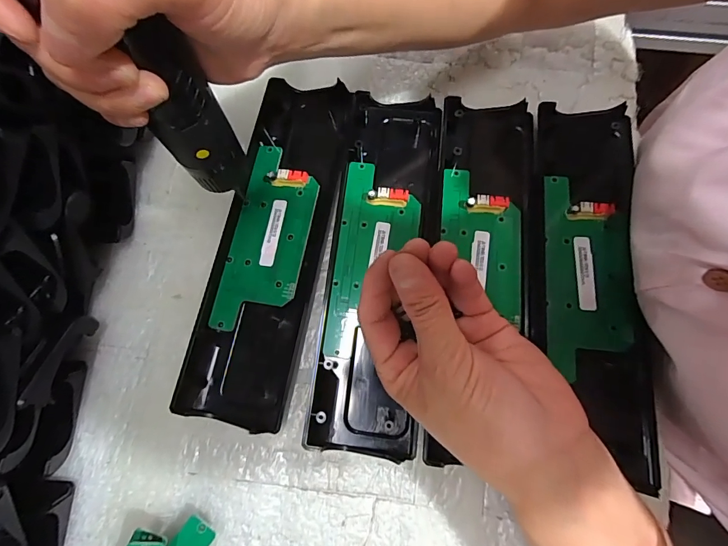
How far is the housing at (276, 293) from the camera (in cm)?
28.2
